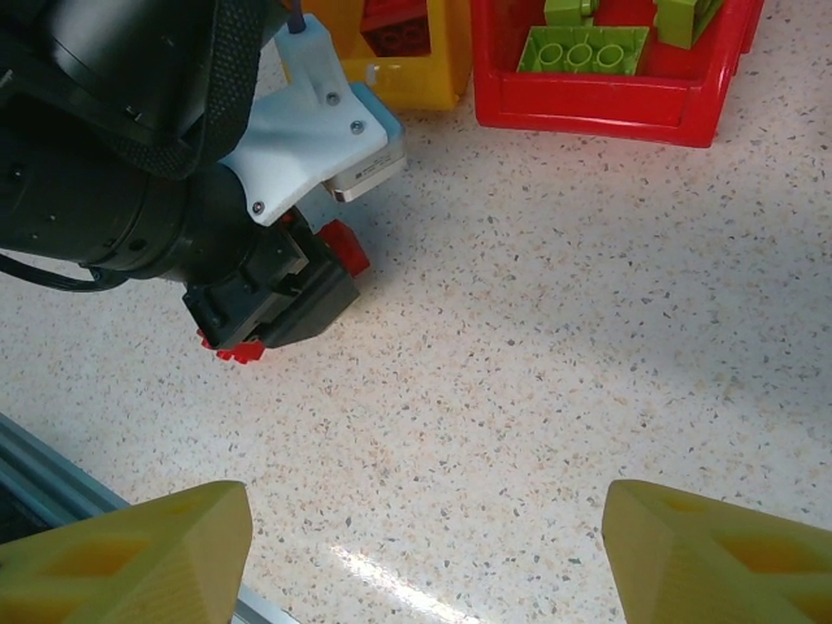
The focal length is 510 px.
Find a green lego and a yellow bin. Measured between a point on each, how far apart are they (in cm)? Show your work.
Green lego: at (555, 48), depth ≈ 28.0 cm
Yellow bin: at (417, 83), depth ≈ 29.5 cm
Offset in the image plane ≈ 7.8 cm
Depth offset = 29.5 - 28.0 = 1.5 cm
Total distance = √(offset in the image plane² + depth offset²) = √(7.8² + 1.5²) = 7.9 cm
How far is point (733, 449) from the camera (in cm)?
22.4
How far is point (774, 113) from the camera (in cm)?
24.9
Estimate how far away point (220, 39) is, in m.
0.14
